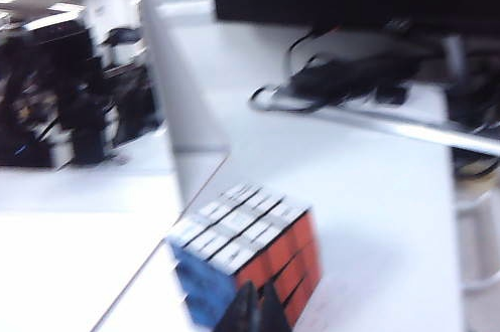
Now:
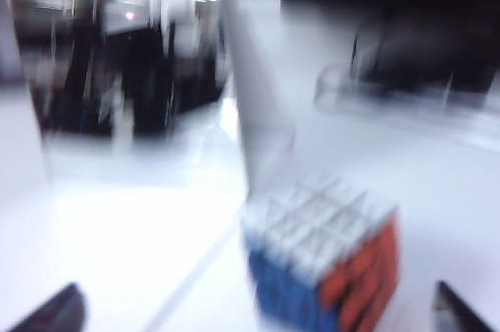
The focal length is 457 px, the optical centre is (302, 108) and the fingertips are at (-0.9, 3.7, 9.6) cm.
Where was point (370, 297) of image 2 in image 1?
[290, 292]
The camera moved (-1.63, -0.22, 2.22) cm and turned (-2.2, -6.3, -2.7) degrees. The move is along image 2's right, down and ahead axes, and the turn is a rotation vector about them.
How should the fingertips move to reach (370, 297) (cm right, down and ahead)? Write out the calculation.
In image 1: (290, 292)
Lens distortion: small
Without the rotation = (290, 292) rotated by (2.2, 6.3, 2.7) degrees = (332, 273)
Disparity in x = 332 − 370 = -38 px
Pixels from centre = 332 − 302 = 30 px
Depth = (focal length × move right − pixels from centre × move ahead) ÷ disparity = (457 × (-1.63) − 30 × 2.22) ÷ (-38) = (-744.91 − 66.6) ÷ (-38) = -811.51 ÷ (-38) = 21.4 cm
Right of the camera = (x − centre x) × depth ÷ focal length = (370 − 302) × 21.4 ÷ 457 = 3.2 cm
Down from the camera = (y − centre y) × depth ÷ focal length = (297 − 108) × 21.4 ÷ 457 = 8.9 cm
From the fingertips = (right, down, depth) − fingertips = (3.2, 8.9, 21.4) − (-0.9, 3.7, 9.6) = (4.1, 5.2, 11.8) cm
Is that point where the fingertips would close? no
